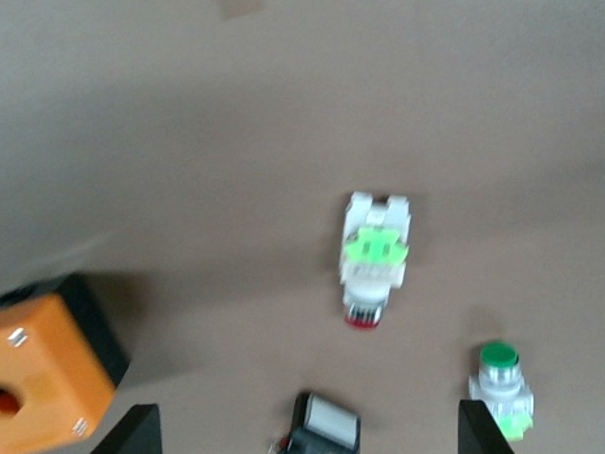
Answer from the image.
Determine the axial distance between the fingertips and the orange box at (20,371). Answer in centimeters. It's 9.7 centimeters.
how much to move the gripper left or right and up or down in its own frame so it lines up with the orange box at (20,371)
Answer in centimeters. It's 16.1 centimeters left and 2.5 centimeters down in the gripper's frame.
